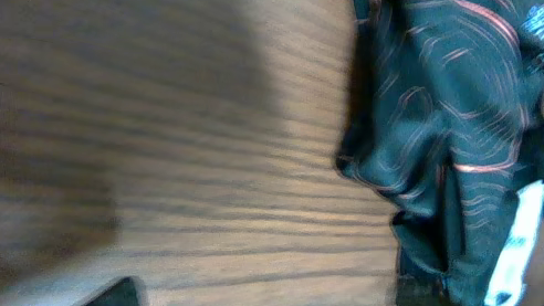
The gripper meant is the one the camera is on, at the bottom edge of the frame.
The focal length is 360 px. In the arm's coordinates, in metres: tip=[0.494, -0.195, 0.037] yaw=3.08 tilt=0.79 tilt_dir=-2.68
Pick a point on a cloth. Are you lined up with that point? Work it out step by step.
Cloth: pixel (453, 52)
Going straight down, the gripper lands at: (184, 252)
Offset right in the image ~ 0.131 m
Offset up in the image ~ 0.084 m
Image right, in the arm's axes = (cos(yaw), sin(yaw)) = (cos(3.08), sin(3.08)) = (-0.998, 0.062)
Image up, in the arm's axes = (-sin(yaw), cos(yaw)) = (-0.062, -0.998)
Move = offset right * image right + offset up * image up = 0.131 * (-0.998, 0.062) + 0.084 * (-0.062, -0.998) = (-0.136, -0.076) m
Goal = tip + move = (0.494, -0.195) + (-0.136, -0.076) = (0.358, -0.271) m
Distance to move = sqrt((-0.136)**2 + (-0.076)**2) = 0.156 m
Lined up (within 0.02 m)? 0.156 >= 0.02, so no
